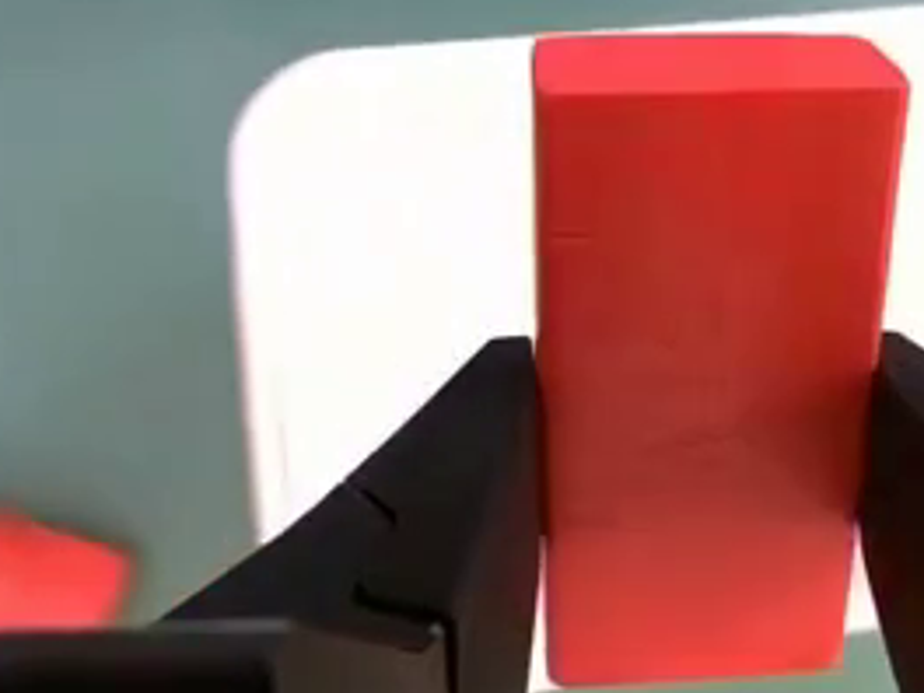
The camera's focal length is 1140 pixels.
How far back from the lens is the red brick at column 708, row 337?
about 9.2 centimetres
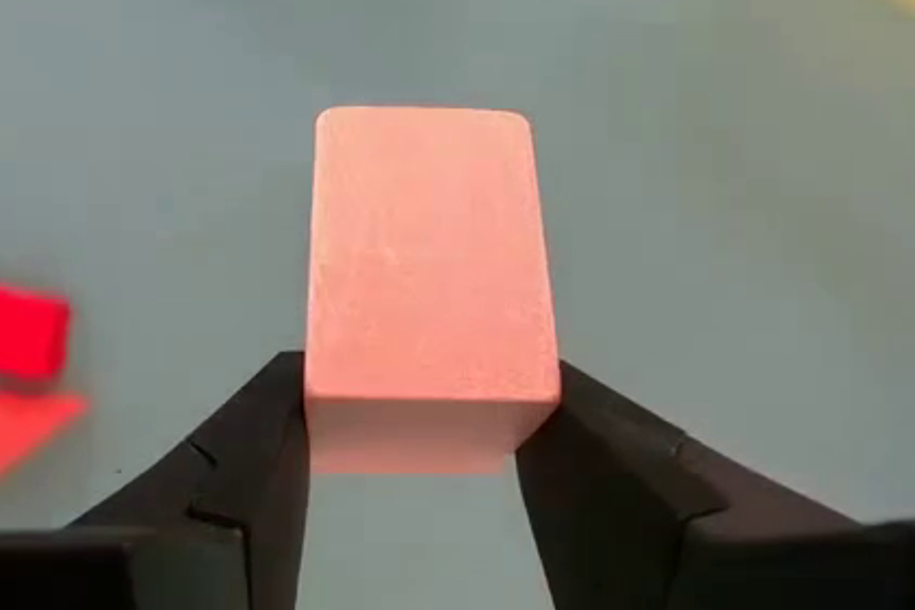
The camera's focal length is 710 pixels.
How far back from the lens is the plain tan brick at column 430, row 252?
about 8.7 centimetres
